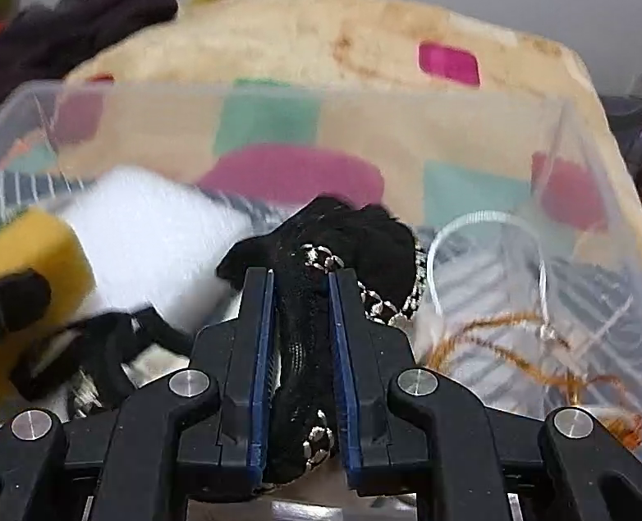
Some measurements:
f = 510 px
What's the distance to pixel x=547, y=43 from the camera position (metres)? 0.72 metres from the camera.
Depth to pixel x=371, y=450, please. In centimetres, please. It's roughly 7 centimetres from the lens.
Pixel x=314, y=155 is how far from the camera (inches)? Roughly 9 inches from the viewpoint.
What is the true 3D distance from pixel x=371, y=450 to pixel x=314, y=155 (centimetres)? Just about 16 centimetres.
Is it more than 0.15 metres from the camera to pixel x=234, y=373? No
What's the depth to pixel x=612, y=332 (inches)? I'd estimate 5 inches.
